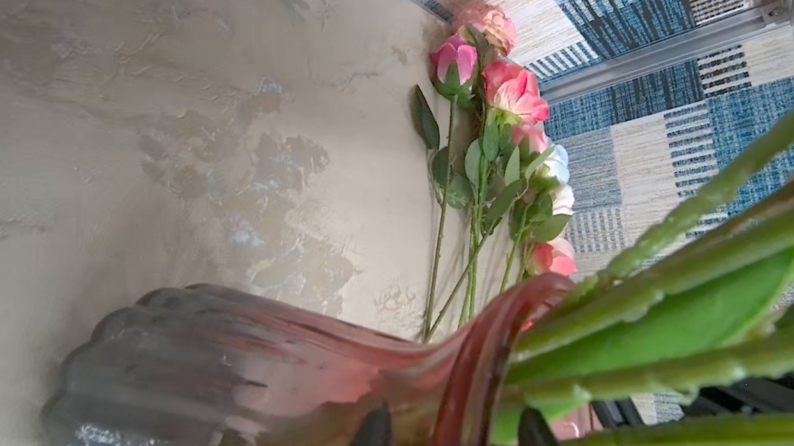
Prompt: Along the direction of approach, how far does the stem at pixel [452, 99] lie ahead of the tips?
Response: About 40.6 cm along the axis.

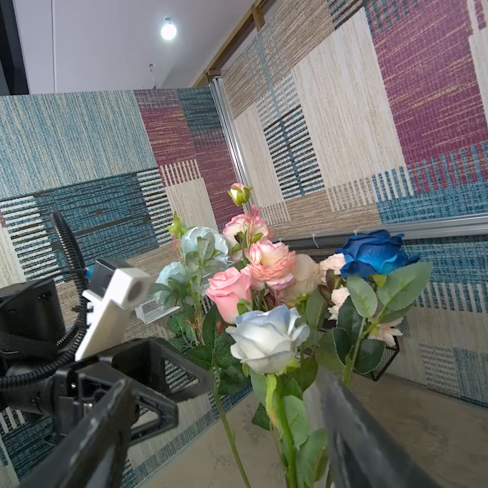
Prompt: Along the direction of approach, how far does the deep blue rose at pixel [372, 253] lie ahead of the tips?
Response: About 17.6 cm along the axis.

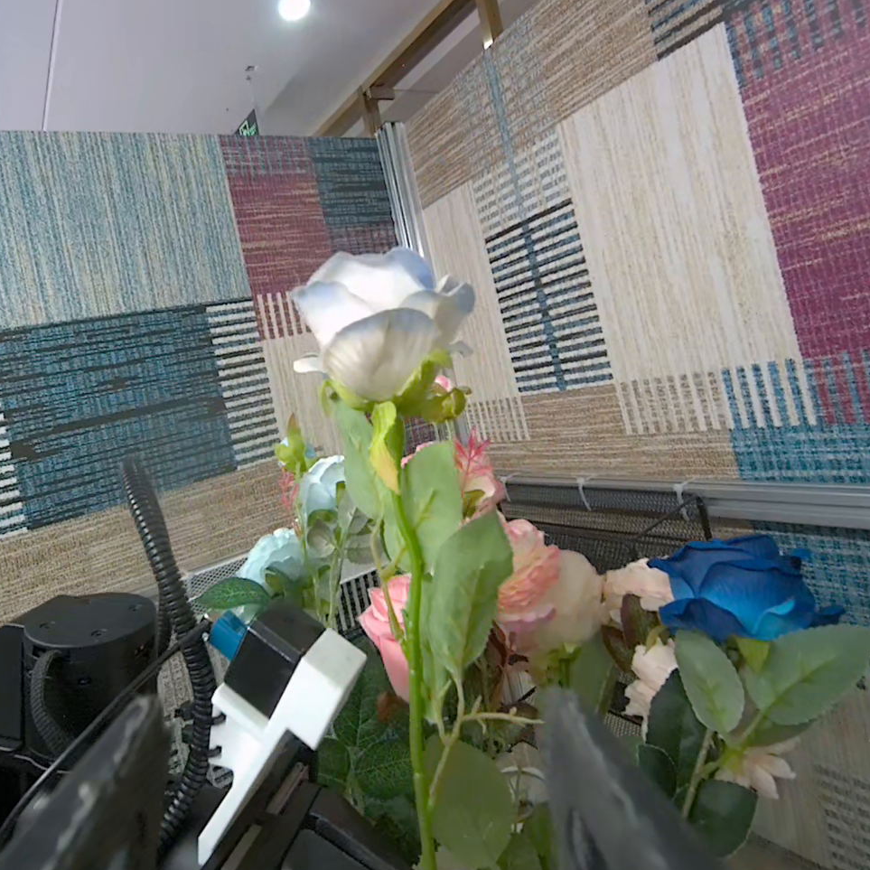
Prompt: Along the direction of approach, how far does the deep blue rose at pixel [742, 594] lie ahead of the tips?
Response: About 14.0 cm along the axis.

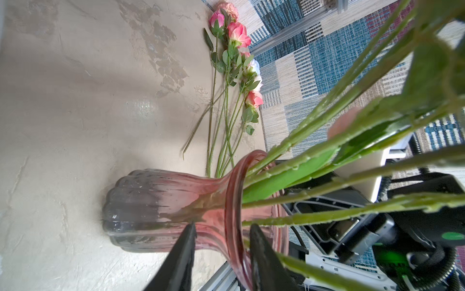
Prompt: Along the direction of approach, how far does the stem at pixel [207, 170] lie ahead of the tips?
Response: About 26.6 cm along the axis.

